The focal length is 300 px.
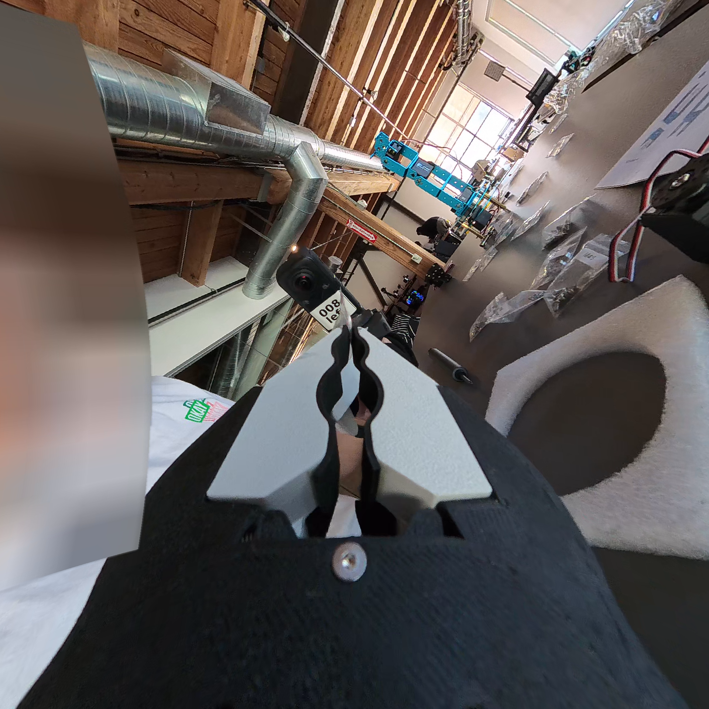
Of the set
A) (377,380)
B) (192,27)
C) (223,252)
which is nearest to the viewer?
(377,380)

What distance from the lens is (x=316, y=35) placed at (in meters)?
3.024

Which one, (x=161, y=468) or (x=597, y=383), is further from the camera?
(x=161, y=468)

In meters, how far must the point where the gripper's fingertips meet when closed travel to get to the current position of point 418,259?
4.073

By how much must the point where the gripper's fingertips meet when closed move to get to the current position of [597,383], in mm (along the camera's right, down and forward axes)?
(130, 28, 4)

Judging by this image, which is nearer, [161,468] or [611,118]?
[161,468]

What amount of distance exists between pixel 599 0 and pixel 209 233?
6823 mm

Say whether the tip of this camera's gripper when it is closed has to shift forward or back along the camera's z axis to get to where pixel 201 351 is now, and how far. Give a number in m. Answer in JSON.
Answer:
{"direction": "forward", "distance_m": 2.876}

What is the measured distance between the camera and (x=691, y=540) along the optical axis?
0.080m

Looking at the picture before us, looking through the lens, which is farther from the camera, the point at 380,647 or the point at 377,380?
the point at 377,380

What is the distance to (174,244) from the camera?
10.778 ft

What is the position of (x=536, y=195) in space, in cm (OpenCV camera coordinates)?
(30.5, -26.7, 49.8)

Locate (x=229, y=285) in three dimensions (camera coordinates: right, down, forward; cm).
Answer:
(-158.8, -87.2, 376.7)

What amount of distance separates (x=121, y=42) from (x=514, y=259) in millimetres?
2900

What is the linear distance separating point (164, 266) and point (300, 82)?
251.2 centimetres

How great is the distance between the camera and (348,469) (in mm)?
376

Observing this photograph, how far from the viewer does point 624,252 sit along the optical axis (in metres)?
0.198

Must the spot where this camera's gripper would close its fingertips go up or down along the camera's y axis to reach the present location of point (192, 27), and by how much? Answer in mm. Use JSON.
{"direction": "up", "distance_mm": 2411}

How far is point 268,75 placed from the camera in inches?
122.28

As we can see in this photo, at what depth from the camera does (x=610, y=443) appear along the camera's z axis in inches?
5.20

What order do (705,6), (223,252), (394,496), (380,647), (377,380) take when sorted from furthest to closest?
(223,252) → (705,6) → (377,380) → (394,496) → (380,647)

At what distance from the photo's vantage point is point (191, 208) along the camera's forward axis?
2.442m

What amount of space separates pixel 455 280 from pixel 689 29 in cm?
43.7

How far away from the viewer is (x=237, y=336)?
434.9 cm

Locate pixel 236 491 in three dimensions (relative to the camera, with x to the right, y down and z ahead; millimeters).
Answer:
(-26, 30, 65)

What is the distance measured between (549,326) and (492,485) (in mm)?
210

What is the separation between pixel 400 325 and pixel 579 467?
2293 mm
